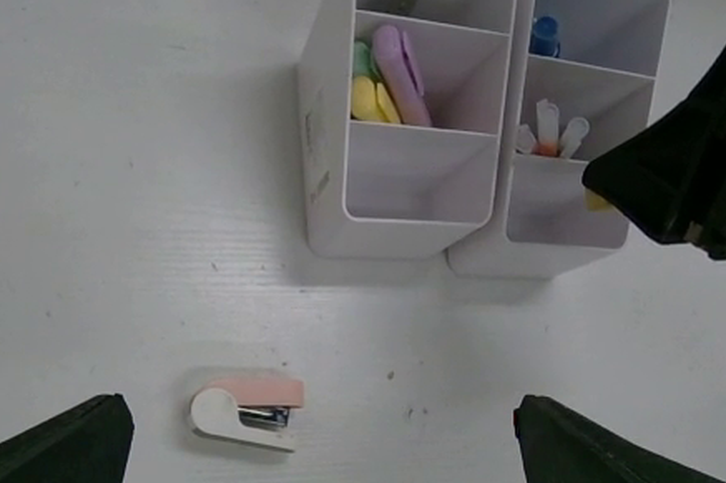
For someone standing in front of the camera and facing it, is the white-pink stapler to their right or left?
right
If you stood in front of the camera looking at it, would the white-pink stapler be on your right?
yes
